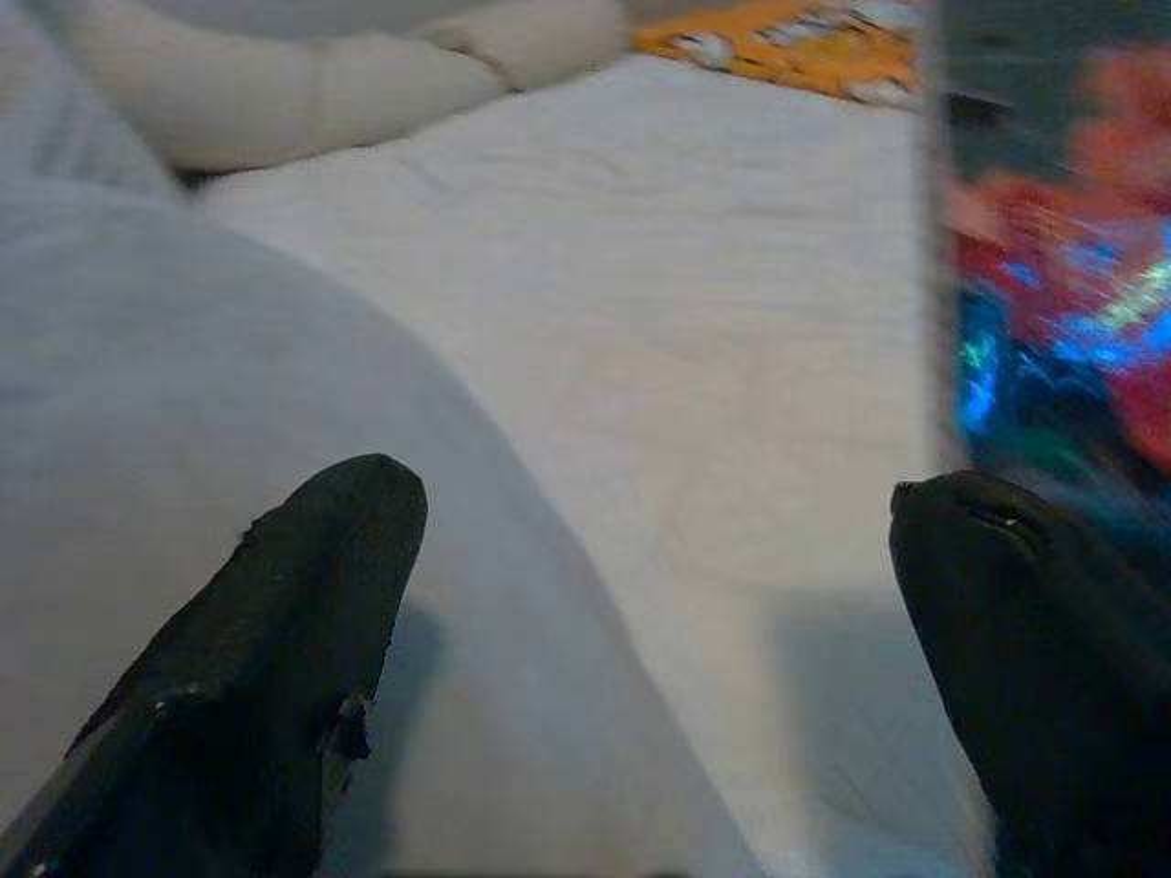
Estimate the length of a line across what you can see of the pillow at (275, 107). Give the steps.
Real size ≈ 15.7 cm
Endpoints: (268, 165), (285, 40)
Apparent size = √((285 − 268)² + (165 − 40)²) = 126 px
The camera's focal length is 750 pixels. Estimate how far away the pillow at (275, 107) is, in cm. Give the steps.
Depth = focal length × real size ÷ apparent size = 750 × 15.7 ÷ 126 = 93.5 cm
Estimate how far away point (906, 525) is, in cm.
9.9
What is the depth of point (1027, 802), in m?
0.075
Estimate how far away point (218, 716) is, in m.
0.060
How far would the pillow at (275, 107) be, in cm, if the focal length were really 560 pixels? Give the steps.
Depth = focal length × real size ÷ apparent size = 560 × 15.7 ÷ 126 = 69.8 cm
